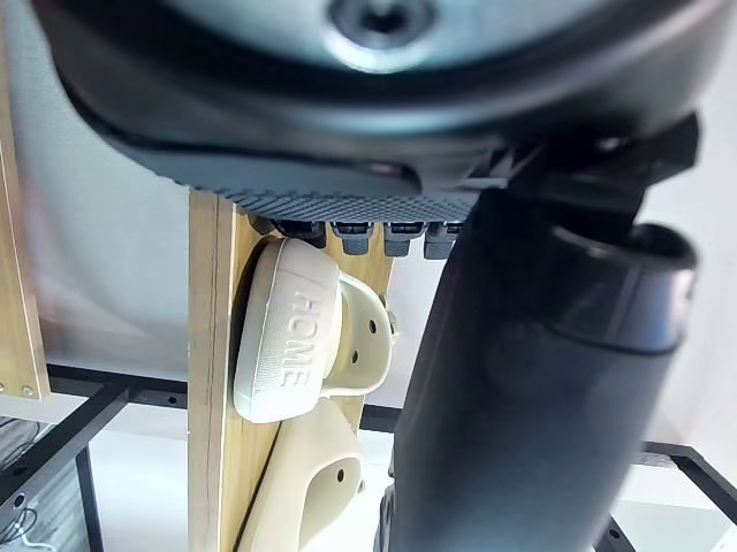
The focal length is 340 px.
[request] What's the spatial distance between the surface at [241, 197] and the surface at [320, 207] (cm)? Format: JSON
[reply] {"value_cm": 1.7}
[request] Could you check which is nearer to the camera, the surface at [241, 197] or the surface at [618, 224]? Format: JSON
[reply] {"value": "surface at [618, 224]"}
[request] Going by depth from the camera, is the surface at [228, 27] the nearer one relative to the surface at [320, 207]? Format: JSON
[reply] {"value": true}
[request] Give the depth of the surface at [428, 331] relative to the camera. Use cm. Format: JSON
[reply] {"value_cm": 6.5}
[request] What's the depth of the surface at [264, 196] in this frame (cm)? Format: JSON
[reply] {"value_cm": 7.1}
